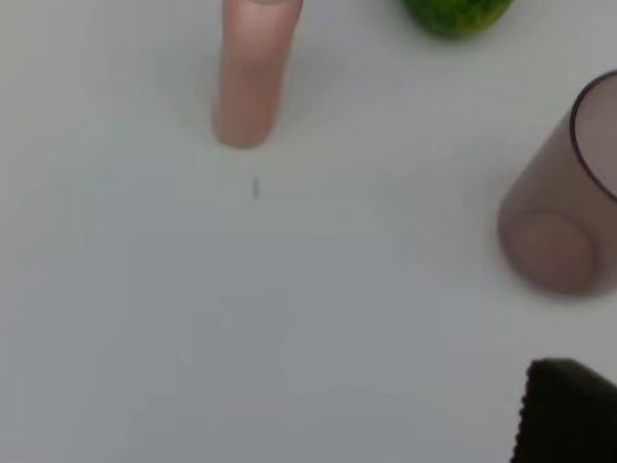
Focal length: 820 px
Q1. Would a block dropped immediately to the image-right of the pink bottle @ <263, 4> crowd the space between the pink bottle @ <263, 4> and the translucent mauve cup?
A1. Yes

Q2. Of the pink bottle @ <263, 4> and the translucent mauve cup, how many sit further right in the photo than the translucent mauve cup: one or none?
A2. None

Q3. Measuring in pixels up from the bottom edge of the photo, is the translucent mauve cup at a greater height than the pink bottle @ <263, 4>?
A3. No

